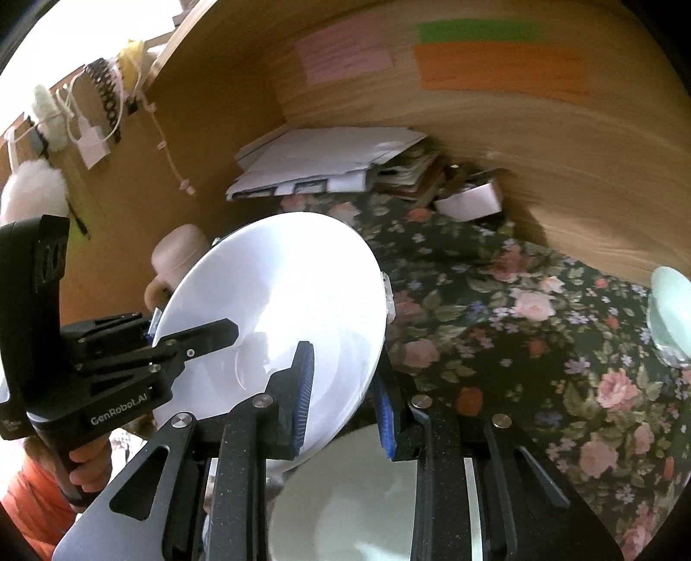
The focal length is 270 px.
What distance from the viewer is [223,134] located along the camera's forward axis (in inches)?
13.00

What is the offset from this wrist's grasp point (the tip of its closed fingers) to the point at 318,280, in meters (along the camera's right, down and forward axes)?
(-0.013, -0.039, 0.026)

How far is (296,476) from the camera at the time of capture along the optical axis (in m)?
0.18

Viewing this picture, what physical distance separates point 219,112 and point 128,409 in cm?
40.1

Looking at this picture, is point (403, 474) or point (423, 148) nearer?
point (403, 474)

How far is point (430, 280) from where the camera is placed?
299 millimetres

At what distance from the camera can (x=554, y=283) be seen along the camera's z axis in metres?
0.24

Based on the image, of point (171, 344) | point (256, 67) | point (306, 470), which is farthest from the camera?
point (256, 67)

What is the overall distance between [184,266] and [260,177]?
0.483 ft

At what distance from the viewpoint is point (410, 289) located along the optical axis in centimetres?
30.0

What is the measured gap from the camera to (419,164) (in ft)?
0.87

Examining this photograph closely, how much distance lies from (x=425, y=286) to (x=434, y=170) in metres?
0.14

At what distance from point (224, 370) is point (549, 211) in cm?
38.0

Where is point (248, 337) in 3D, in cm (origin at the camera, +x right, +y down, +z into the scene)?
(-6.0, 3.5, 16.8)

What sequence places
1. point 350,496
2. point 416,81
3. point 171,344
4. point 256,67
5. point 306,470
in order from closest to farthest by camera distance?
point 171,344
point 350,496
point 306,470
point 416,81
point 256,67

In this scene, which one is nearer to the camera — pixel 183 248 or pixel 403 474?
pixel 403 474

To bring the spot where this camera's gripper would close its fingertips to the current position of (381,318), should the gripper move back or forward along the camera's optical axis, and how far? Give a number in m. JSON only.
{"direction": "back", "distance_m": 0.029}

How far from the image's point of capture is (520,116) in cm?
19.7

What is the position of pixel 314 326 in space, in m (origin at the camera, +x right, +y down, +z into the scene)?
(-0.014, 0.023, 0.150)

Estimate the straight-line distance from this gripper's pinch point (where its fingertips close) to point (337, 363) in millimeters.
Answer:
5

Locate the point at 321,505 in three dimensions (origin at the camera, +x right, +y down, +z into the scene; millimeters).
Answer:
(-13, 174, 156)

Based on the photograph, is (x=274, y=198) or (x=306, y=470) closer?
(x=306, y=470)

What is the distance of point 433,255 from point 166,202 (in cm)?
35.0

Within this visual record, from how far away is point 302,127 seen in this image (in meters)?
0.40

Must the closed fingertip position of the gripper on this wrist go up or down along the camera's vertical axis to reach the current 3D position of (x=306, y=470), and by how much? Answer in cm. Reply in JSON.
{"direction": "down", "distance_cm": 11.6}

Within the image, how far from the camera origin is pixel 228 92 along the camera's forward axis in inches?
12.12

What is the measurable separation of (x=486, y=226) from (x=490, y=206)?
28 millimetres
